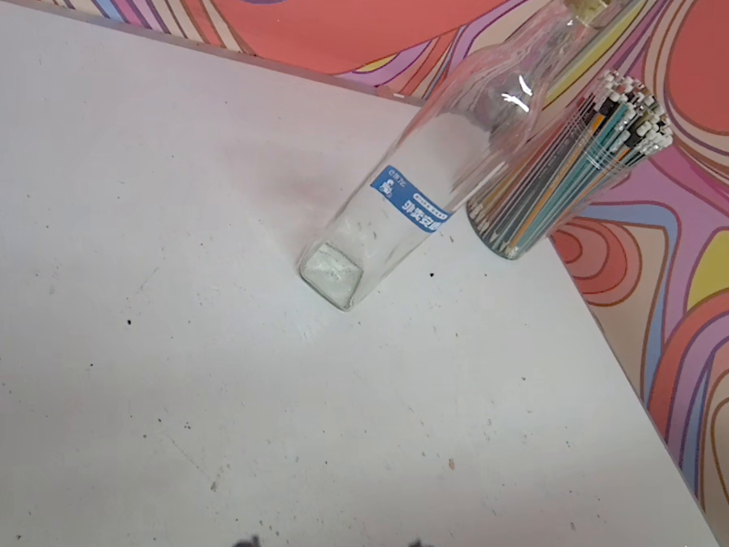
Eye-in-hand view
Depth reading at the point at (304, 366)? 37.7 cm
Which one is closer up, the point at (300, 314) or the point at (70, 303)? the point at (70, 303)
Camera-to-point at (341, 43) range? 60.0 cm
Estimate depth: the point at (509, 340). 53.2 cm
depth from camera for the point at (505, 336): 53.4 cm
